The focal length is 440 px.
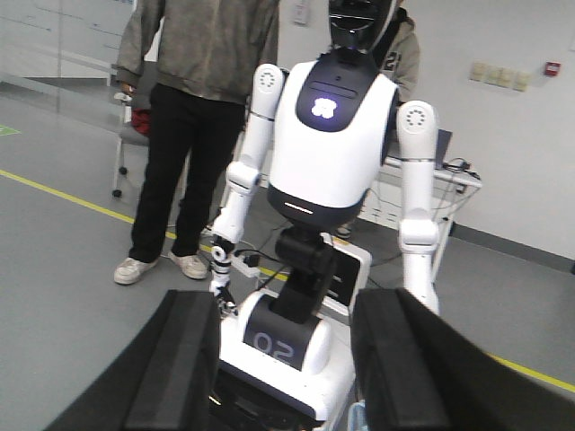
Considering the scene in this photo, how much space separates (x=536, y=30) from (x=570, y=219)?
58.00 inches

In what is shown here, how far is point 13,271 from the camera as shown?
6.625ft

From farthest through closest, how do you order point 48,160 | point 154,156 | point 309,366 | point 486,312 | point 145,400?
point 48,160
point 486,312
point 154,156
point 309,366
point 145,400

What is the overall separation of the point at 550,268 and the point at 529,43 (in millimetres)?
1786

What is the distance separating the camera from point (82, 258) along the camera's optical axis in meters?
2.240

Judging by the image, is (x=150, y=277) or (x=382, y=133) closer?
(x=382, y=133)

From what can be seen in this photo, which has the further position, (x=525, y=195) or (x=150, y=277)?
(x=525, y=195)

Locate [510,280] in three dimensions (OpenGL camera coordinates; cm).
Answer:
(161.5, -57.7, -323.3)

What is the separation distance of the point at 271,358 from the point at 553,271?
3.116m

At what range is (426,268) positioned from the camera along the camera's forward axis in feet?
3.805

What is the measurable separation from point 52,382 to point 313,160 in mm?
1158

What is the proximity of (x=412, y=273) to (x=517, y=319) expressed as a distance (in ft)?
6.286

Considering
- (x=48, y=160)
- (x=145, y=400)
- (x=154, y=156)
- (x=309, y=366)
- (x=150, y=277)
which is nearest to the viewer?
(x=145, y=400)

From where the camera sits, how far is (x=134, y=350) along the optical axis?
0.096m

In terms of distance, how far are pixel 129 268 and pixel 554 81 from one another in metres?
3.202

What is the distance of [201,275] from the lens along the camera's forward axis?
2283mm

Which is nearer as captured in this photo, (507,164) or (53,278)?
(53,278)

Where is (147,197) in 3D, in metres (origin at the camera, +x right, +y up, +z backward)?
(-0.652, 0.018, -2.081)

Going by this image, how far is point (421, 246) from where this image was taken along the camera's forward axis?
1.153 meters

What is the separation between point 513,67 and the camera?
336.0 cm

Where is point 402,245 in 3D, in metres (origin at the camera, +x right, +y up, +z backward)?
(0.300, -0.117, -1.164)

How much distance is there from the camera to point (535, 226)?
3.616 meters

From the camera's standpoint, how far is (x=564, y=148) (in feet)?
11.135
